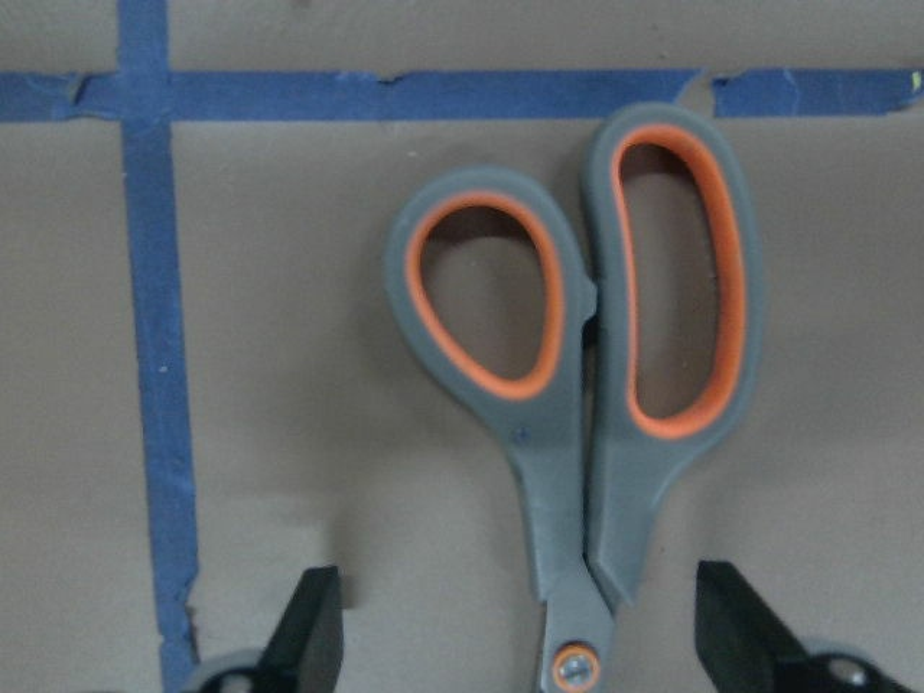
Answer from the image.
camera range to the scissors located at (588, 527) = 15.0 centimeters.
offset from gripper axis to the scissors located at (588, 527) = Right: 1.6 centimeters / up: 1.8 centimeters.
